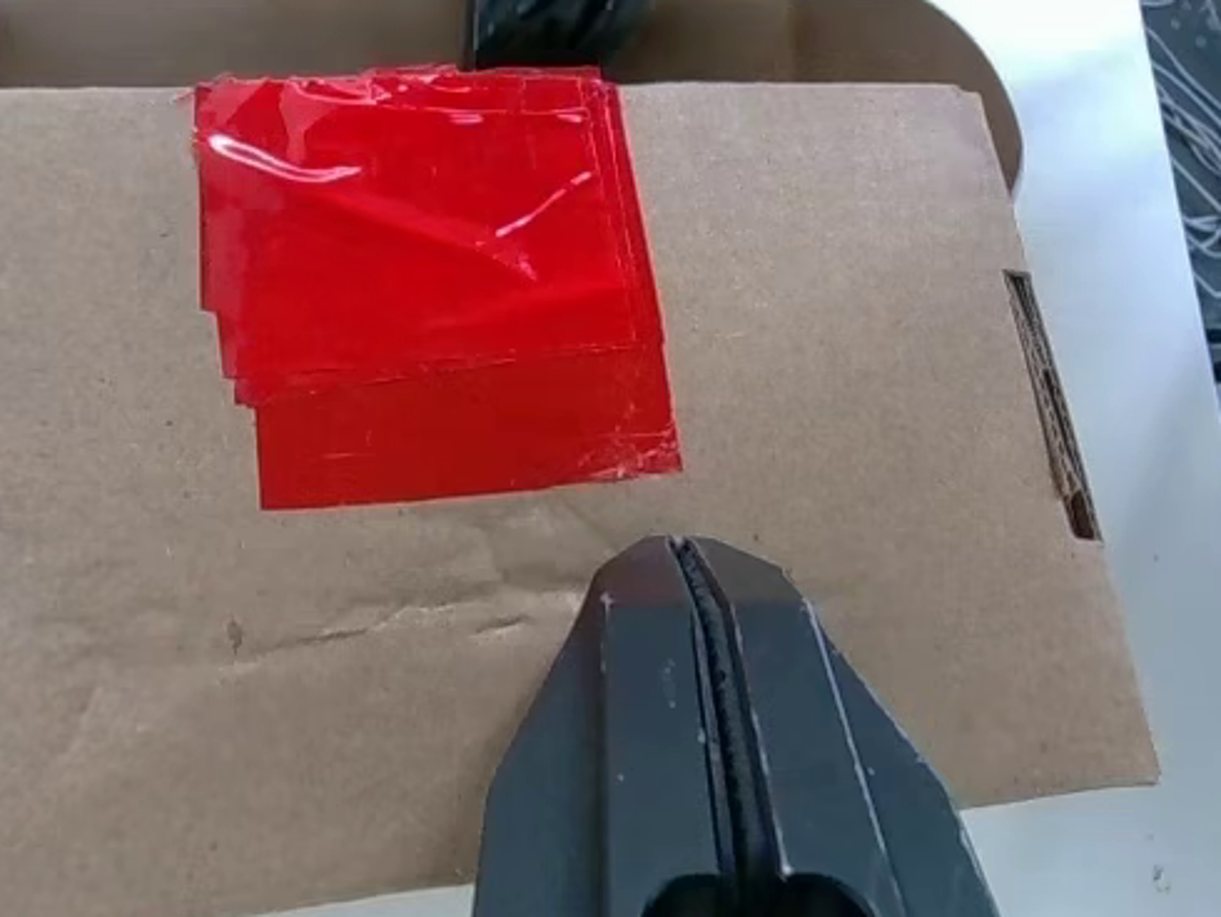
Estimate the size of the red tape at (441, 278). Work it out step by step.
True size: about 4.7 cm
Edges: (202, 301), (647, 259)
Size in the image = sqrt((647 - 202)^2 + (301 - 259)^2) = 447 px
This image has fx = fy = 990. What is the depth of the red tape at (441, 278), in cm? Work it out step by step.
Depth = focal length * true size / size in the image = 990 * 4.7 / 447 = 10.4 cm
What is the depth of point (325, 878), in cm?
8.6
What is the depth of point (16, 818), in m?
0.086
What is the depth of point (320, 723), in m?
0.091
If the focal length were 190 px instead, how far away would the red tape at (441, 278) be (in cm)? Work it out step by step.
Depth = focal length * true size / size in the image = 190 * 4.7 / 447 = 2.0 cm
